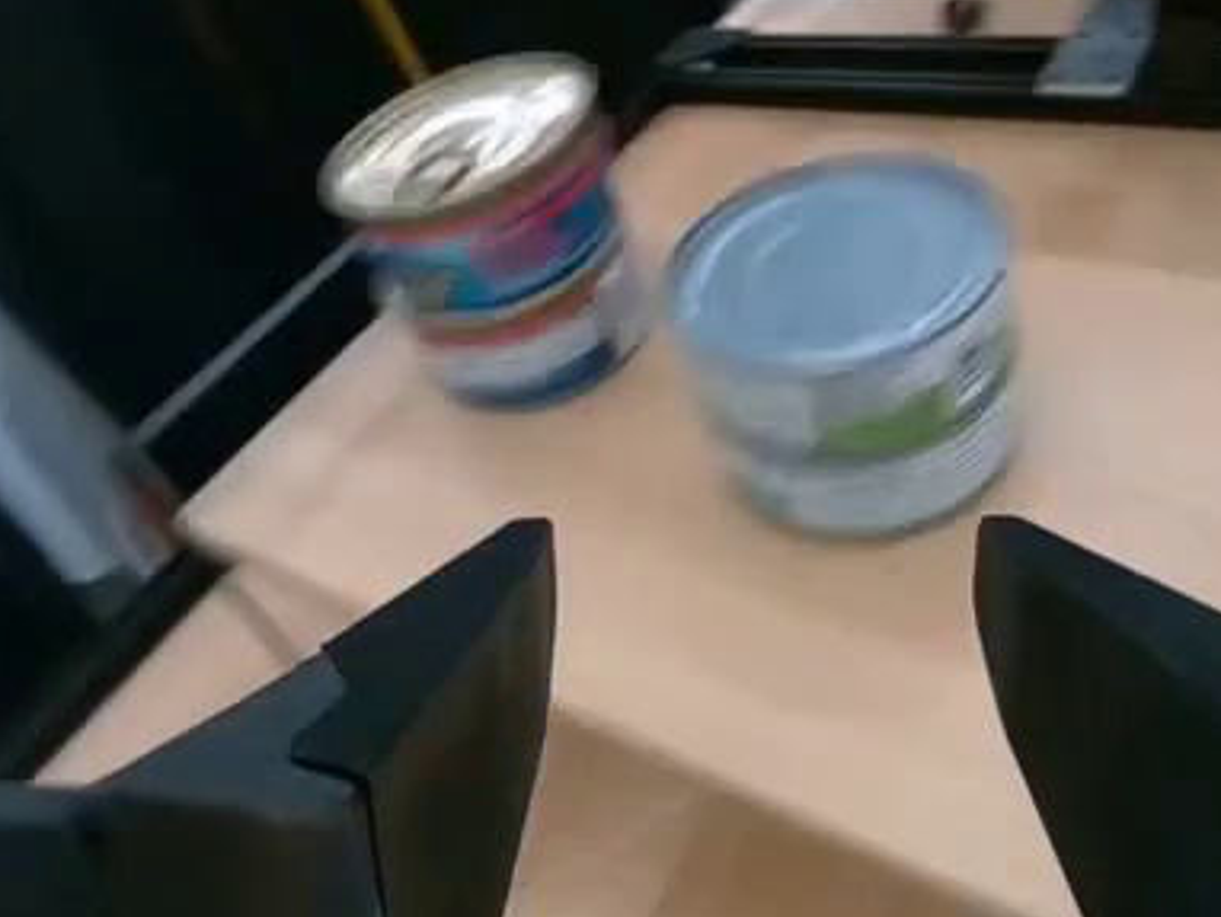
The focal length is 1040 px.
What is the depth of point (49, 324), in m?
1.321
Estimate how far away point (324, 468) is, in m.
0.358
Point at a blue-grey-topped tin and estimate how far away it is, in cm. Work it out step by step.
Location: (835, 298)
Edge pixels: (675, 330), (1009, 291)
Size in pixels = √((1009 − 675)² + (330 − 291)²) = 336 px
True size ≈ 7.9 cm
Depth = focal length × true size ÷ size in pixels = 1040 × 7.9 ÷ 336 = 24.5 cm
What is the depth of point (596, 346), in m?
0.340
